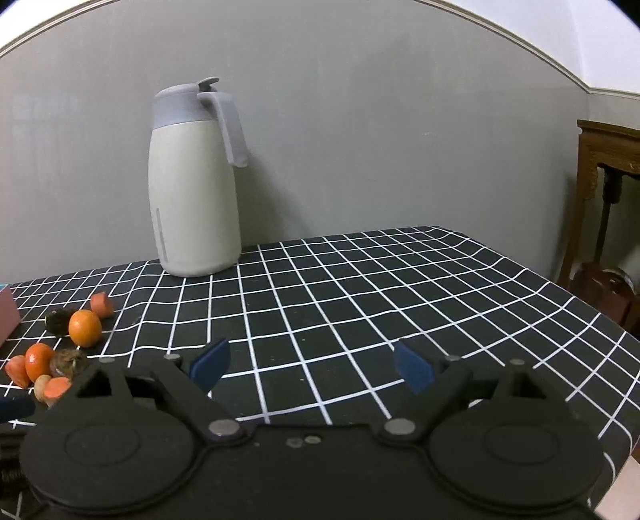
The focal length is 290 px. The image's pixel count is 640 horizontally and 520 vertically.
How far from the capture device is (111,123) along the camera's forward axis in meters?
0.380

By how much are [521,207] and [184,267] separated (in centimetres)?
82.1

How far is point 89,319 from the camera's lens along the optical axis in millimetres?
230

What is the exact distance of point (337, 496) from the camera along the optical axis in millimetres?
38

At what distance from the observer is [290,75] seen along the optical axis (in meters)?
0.431

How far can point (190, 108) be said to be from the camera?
311 millimetres

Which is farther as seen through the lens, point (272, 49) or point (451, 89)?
point (451, 89)

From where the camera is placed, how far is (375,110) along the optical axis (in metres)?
0.488

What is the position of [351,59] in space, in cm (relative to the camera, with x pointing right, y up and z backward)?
(7.0, 38.5, -44.2)

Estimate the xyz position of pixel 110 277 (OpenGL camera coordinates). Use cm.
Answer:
(-32.3, -1.1, -39.5)

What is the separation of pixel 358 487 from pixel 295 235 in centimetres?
50.8

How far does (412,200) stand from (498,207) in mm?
280

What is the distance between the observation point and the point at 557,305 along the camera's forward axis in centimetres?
26.4

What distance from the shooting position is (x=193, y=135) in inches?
12.73

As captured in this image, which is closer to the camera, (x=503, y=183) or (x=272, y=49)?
(x=272, y=49)

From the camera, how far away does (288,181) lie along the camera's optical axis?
1.641ft

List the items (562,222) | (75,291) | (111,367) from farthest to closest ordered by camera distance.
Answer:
1. (562,222)
2. (75,291)
3. (111,367)

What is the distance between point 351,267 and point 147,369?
33.9 centimetres

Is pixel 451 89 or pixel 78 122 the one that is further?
pixel 451 89

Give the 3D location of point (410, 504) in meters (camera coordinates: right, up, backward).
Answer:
(0.016, -0.038, -0.035)

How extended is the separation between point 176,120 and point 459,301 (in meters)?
0.403

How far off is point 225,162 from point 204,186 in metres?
0.044

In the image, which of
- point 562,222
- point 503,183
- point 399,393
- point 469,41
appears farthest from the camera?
point 562,222
